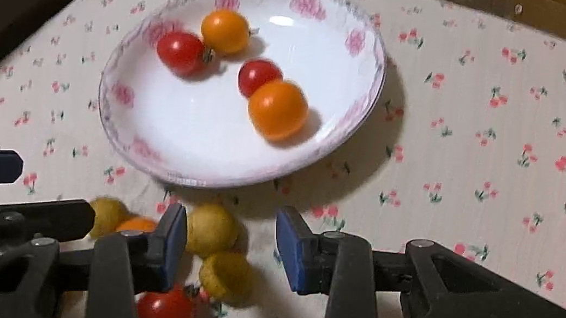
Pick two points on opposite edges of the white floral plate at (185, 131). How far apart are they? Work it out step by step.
Real span ≈ 18.0 cm
Edge pixels: (100, 114), (383, 51)
Span in the image = √((383 − 100)² + (114 − 51)²) = 290 px
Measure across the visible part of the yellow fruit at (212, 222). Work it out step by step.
Real span ≈ 2.6 cm
Edge pixels: (211, 253), (214, 203)
Span in the image = √((214 − 211)² + (253 − 203)²) = 50 px
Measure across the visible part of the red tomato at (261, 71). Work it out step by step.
Real span ≈ 2.6 cm
Edge pixels: (238, 85), (274, 64)
Span in the image = √((274 − 238)² + (85 − 64)²) = 42 px
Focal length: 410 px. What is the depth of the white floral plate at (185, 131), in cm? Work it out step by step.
Depth = focal length × real span ÷ span in the image = 410 × 18.0 ÷ 290 = 25.4 cm
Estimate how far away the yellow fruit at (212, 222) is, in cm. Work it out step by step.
Depth = focal length × real span ÷ span in the image = 410 × 2.6 ÷ 50 = 21.3 cm
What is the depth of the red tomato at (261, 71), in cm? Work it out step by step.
Depth = focal length × real span ÷ span in the image = 410 × 2.6 ÷ 42 = 25.4 cm
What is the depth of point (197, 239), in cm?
19.6
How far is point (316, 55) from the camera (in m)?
0.279
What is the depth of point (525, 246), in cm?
16.8
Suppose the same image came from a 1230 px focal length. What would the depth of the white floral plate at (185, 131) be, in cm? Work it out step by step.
Depth = focal length × real span ÷ span in the image = 1230 × 18.0 ÷ 290 = 76.3 cm
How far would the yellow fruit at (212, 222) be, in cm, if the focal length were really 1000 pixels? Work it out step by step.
Depth = focal length × real span ÷ span in the image = 1000 × 2.6 ÷ 50 = 52.0 cm
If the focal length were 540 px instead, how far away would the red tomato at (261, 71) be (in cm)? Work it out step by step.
Depth = focal length × real span ÷ span in the image = 540 × 2.6 ÷ 42 = 33.4 cm
